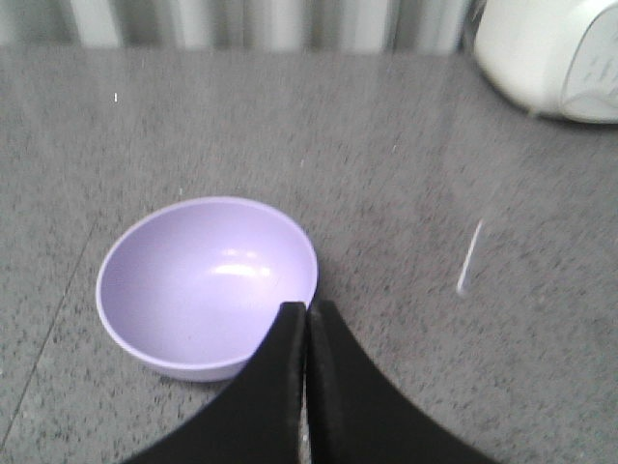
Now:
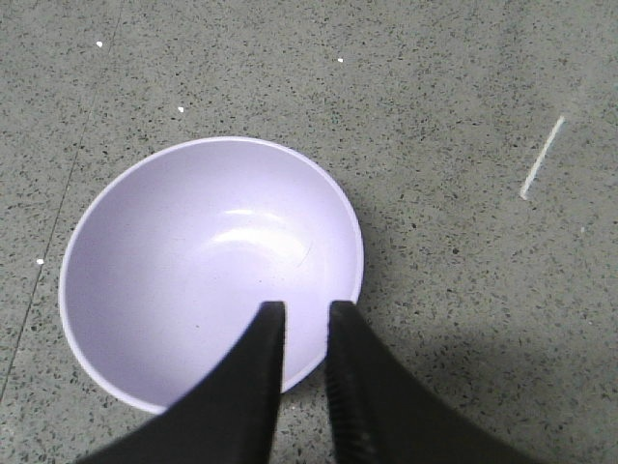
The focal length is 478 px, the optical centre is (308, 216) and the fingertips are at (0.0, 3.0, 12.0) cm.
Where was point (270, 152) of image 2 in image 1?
[253, 209]
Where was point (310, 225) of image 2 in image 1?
[280, 263]
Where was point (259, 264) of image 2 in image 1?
[239, 294]
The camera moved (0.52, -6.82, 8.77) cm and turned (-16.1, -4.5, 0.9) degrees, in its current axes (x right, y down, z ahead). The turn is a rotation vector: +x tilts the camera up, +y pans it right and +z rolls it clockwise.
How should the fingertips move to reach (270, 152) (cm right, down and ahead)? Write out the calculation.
In image 1: (253, 209)
Lens distortion: small
Without the rotation = (253, 209) rotated by (16.1, 4.5, -0.9) degrees = (288, 71)
Shift in y = 71 - 152 = -81 px
Pixels from centre = 71 - 216 = -145 px
Depth = (focal length * move down - pixels from centre * move ahead) / shift = (478 * (-6.82) - (-145) * 8.77) / (-81) = (-3259.96 - (-1271.65)) / (-81) = -1988.31 / (-81) = 24.5 cm
Right of the camera = (x - centre x) * depth / focal length = (270 - 308) * 24.5 / 478 = -1.9 cm
Down from the camera = (y - centre y) * depth / focal length = (152 - 216) * 24.5 / 478 = -3.3 cm
Offset = (right, down, depth) - fingertips = (-1.9, -3.3, 24.5) - (0.0, 3.0, 12.0) = (-1.9, -6.3, 12.5) cm
Would closing now pinch that exact spot? no
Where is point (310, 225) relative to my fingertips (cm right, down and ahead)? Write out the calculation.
In image 1: (280, 263)
Lens distortion: small
Without the rotation = (280, 263) rotated by (16.1, 4.5, -0.9) degrees = (317, 128)
Shift in y = 128 - 225 = -97 px
Pixels from centre = 128 - 216 = -88 px
Depth = (focal length * move down - pixels from centre * move ahead) / shift = (478 * (-6.82) - (-88) * 8.77) / (-97) = (-3259.96 - (-771.76)) / (-97) = -2488.2 / (-97) = 25.7 cm
Right of the camera = (x - centre x) * depth / focal length = (310 - 308) * 25.7 / 478 = 0.1 cm
Down from the camera = (y - centre y) * depth / focal length = (225 - 216) * 25.7 / 478 = 0.5 cm
Offset = (right, down, depth) - fingertips = (0.1, 0.5, 25.7) - (0.0, 3.0, 12.0) = (0.1, -2.5, 13.7) cm
Would closing now pinch that exact spot? no
